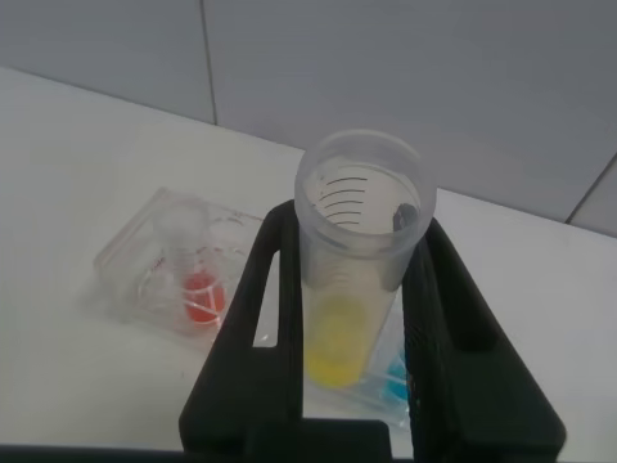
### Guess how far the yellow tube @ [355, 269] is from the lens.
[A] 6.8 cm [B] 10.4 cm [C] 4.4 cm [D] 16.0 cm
[B]

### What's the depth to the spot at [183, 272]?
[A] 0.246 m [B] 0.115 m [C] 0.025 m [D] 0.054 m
[A]

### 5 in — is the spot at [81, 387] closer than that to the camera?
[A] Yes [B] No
[B]

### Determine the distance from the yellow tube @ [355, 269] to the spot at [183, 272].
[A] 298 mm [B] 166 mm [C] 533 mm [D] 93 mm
[B]

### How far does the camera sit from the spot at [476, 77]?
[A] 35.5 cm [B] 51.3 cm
[A]

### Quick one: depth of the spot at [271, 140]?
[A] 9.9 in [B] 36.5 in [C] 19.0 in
[C]

